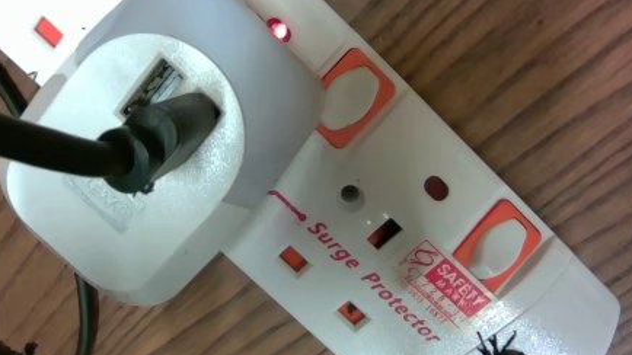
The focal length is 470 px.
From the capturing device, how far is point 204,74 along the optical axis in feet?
0.269

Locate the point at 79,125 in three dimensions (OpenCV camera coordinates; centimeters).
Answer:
(-4.5, -1.0, 8.5)

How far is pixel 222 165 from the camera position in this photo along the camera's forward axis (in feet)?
0.280

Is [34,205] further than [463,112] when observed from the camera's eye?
No

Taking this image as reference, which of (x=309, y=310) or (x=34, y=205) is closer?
(x=34, y=205)

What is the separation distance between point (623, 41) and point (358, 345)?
107 mm

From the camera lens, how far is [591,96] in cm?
13.9

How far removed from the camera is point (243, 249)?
0.418ft

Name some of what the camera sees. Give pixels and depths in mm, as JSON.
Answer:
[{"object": "white adapter", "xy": [194, 191], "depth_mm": 87}, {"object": "socket", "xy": [412, 232], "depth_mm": 123}]

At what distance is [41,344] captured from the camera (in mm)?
167

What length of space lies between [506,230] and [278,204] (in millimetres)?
58

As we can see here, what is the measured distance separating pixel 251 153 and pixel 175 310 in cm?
9.7

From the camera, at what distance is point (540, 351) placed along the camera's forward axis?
0.129m

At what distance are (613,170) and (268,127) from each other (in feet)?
0.356

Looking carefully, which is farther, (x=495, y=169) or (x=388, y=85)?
(x=495, y=169)

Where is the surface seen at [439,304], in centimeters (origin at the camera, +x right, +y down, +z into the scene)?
(3.2, 3.4, 12.7)

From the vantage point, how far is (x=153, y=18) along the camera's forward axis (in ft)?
0.270

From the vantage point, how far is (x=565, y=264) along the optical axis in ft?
0.417
